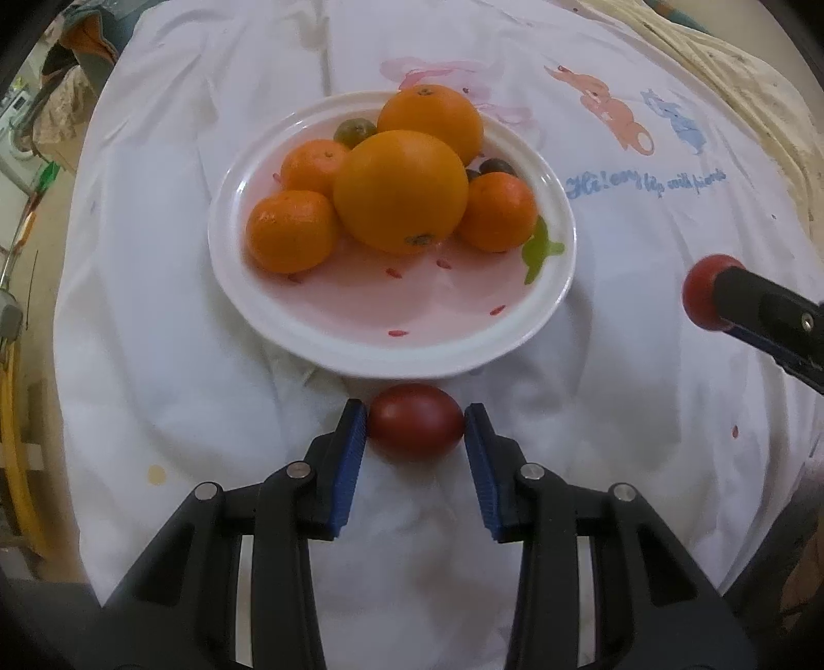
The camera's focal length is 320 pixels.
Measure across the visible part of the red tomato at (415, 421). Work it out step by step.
Actual size ≈ 3.1 cm
Edge pixels: (415, 383), (415, 461)
Size in pixels = 461 − 383 = 78 px
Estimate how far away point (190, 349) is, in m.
0.123
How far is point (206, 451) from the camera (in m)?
0.111
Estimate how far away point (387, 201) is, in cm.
12.1
